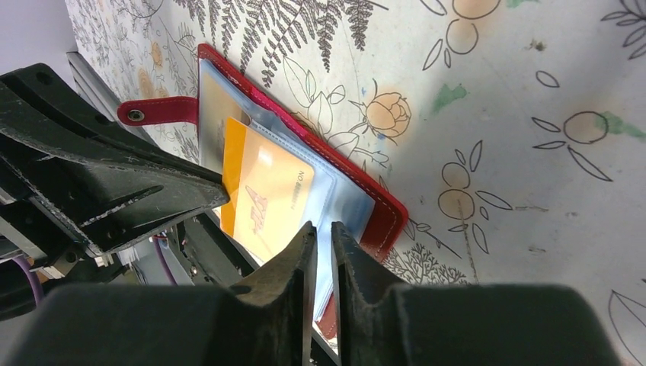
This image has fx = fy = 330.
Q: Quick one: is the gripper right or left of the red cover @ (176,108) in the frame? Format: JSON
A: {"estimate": "right"}
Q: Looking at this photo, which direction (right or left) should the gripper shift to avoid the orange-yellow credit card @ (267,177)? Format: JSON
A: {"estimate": "right"}
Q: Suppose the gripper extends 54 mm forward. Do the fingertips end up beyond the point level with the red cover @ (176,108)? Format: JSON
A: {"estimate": false}
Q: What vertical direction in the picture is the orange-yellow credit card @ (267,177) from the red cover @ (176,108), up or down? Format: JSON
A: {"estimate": "down"}
